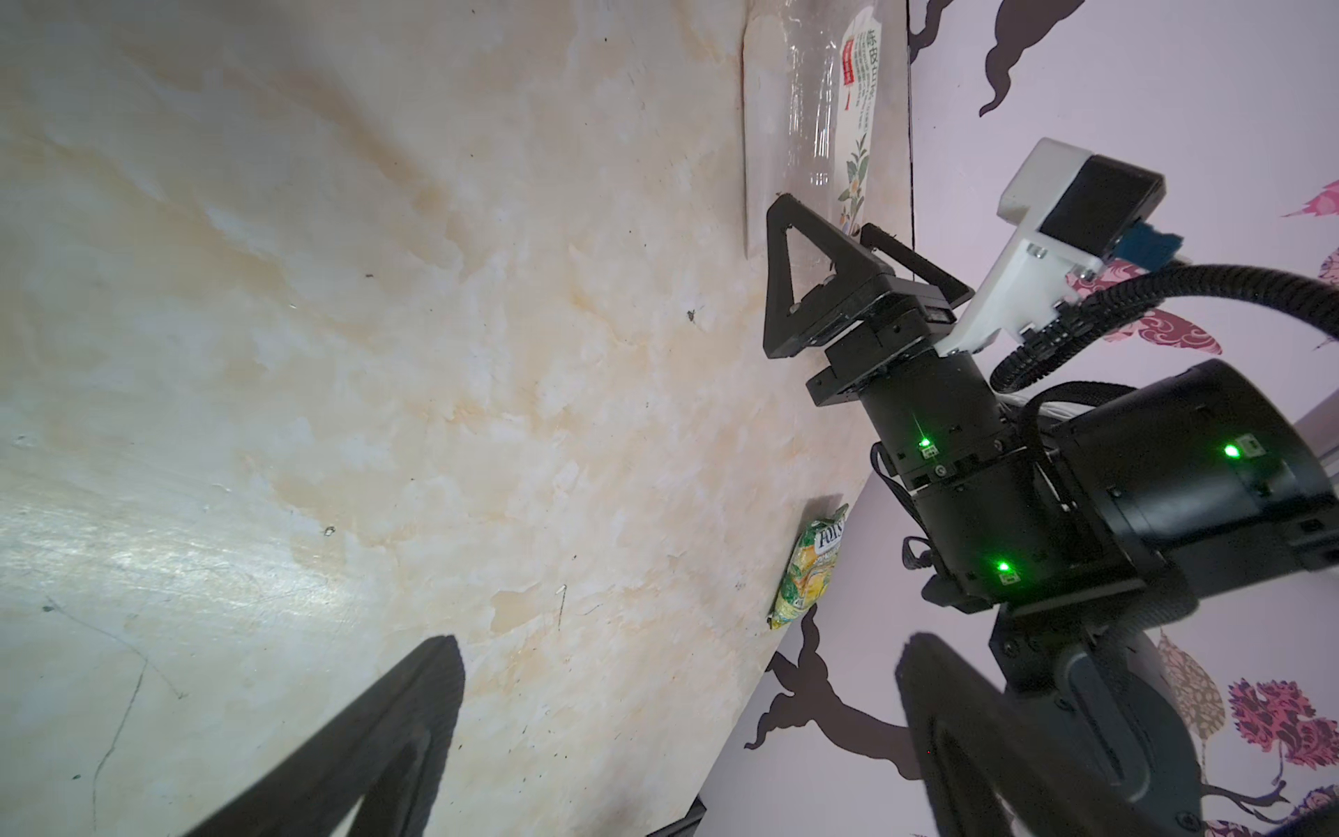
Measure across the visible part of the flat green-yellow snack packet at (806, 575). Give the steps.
Actual size ≈ 14.3 cm
Opposite edges: (788, 624), (829, 517)
Apparent size = √((829 - 788)² + (624 - 517)²) = 115 px
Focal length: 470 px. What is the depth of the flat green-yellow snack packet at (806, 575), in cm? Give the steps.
Depth = focal length · actual size / apparent size = 470 · 14.3 / 115 = 58.4 cm
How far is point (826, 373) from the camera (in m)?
0.235
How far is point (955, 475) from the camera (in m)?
0.219
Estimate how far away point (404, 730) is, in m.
0.078
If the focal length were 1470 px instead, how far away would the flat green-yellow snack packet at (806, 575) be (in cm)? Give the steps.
Depth = focal length · actual size / apparent size = 1470 · 14.3 / 115 = 182.8 cm
